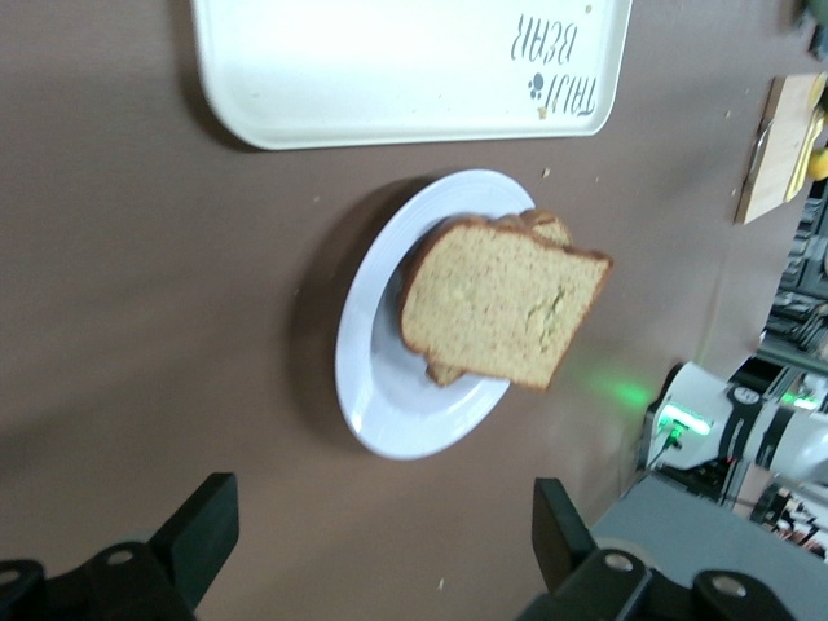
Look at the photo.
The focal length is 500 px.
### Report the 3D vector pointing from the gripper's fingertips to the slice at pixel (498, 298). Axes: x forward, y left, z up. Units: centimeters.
(18.2, -6.6, 7.5)

